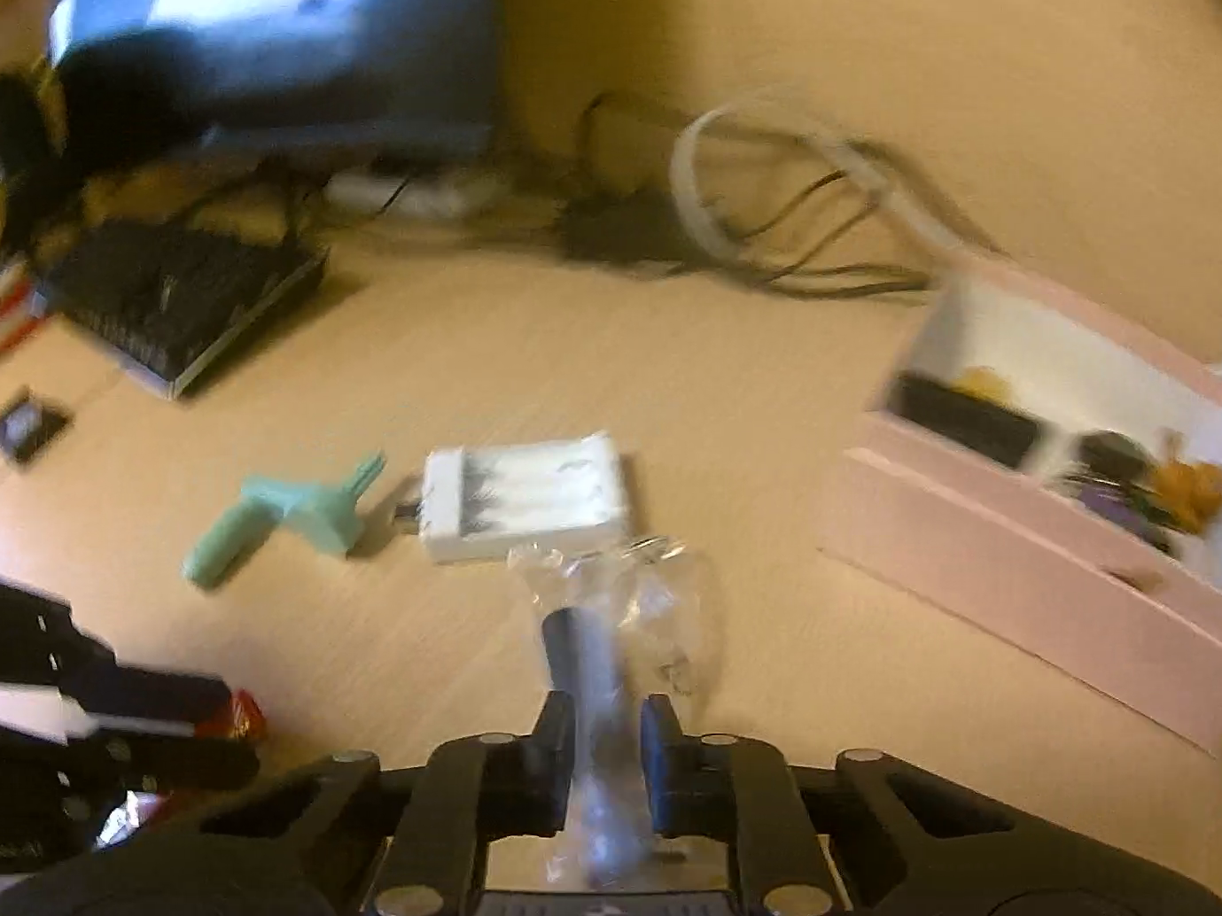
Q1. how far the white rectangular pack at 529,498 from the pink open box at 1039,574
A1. 189 mm

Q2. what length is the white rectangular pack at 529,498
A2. 81 mm

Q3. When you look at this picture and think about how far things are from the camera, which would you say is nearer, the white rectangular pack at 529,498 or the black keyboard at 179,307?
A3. The white rectangular pack

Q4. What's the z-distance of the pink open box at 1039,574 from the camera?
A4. 188 mm

